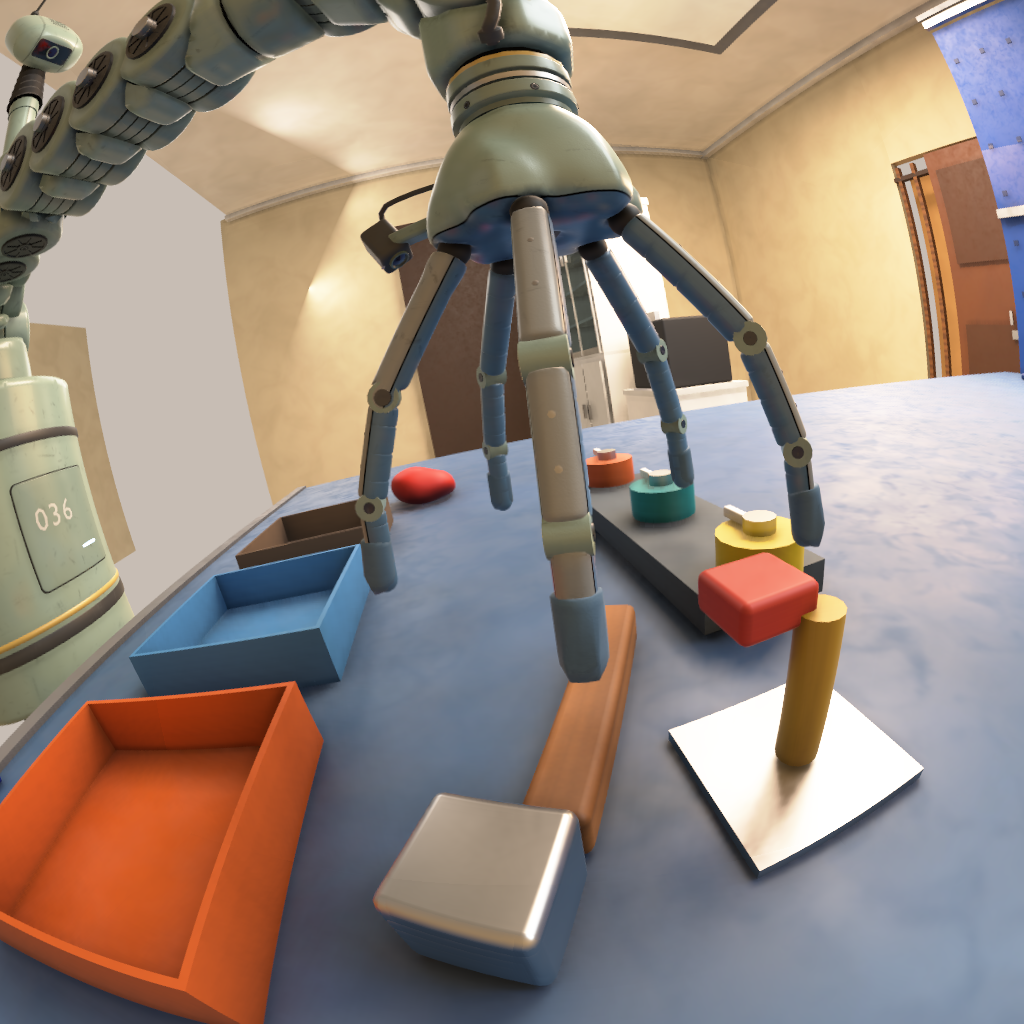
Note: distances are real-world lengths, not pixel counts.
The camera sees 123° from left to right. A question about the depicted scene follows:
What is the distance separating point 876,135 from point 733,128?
1.713m

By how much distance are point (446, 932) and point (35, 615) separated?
524 mm

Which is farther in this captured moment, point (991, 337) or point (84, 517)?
point (991, 337)

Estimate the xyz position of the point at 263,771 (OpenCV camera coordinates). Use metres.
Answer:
(-0.086, 0.089, 0.131)

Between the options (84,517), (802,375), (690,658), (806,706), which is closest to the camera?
(806,706)

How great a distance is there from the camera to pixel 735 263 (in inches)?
161.05

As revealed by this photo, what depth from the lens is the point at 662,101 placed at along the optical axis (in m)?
2.737

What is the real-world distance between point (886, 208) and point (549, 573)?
3.785m

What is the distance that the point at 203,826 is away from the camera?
13.3 cm

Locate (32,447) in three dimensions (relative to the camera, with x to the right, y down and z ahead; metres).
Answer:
(-0.502, -0.068, 0.313)

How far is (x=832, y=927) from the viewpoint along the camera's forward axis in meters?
0.070

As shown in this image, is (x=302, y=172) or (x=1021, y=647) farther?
(x=302, y=172)

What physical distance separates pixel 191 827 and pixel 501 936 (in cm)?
14.8

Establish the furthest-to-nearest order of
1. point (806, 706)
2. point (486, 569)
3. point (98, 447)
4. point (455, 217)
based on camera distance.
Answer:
point (98, 447), point (486, 569), point (455, 217), point (806, 706)

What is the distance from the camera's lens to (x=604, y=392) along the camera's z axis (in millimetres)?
2780

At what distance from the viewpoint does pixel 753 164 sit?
3.201 meters

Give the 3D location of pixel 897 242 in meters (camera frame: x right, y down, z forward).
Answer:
(2.652, -1.854, 2.127)

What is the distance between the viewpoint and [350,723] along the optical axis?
0.665ft

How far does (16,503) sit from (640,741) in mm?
569

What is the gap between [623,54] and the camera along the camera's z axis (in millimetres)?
2086

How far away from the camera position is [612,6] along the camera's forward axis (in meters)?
1.470

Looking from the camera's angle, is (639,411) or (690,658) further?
(639,411)

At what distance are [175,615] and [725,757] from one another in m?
0.346
